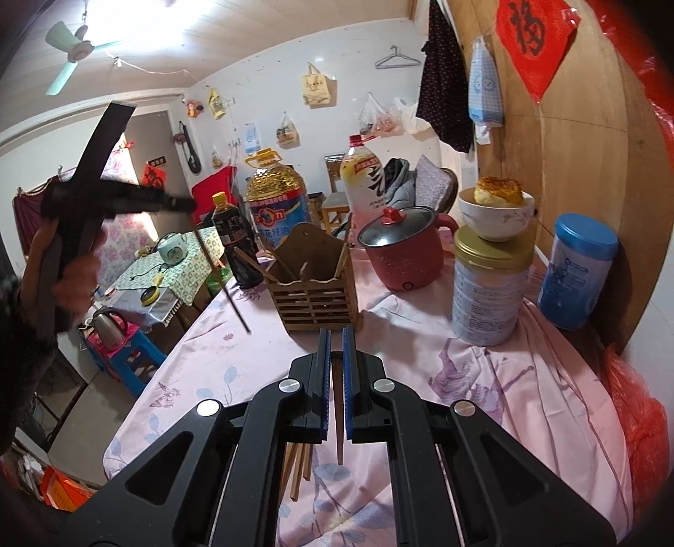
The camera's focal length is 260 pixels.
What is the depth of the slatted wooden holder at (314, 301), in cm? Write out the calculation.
Actual span ≈ 19.6 cm
Edges: (306, 223), (315, 329)
Span in the image = √((315 − 306)² + (329 − 223)²) = 106 px
Depth = focal length × actual span ÷ span in the image = 260 × 19.6 ÷ 106 = 48.1 cm
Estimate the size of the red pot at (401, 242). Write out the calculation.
Actual span ≈ 18.6 cm
Edges: (362, 229), (443, 261)
Span in the image = √((443 − 362)² + (261 − 229)²) = 87 px
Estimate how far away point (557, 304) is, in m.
0.325
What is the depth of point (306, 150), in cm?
248.4
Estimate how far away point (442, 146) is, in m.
2.078
